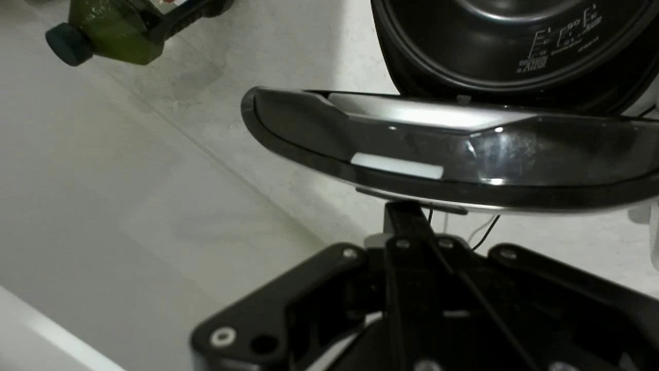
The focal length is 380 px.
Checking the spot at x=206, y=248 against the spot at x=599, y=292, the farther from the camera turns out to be the spot at x=206, y=248.
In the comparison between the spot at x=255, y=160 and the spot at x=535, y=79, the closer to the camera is the spot at x=535, y=79.
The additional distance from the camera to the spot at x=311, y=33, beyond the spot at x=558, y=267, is 47.4 cm.
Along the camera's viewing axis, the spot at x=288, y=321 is 9.4 cm out.
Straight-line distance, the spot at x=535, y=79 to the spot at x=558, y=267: 26.8 cm.
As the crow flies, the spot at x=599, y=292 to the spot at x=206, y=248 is 60.6 cm.
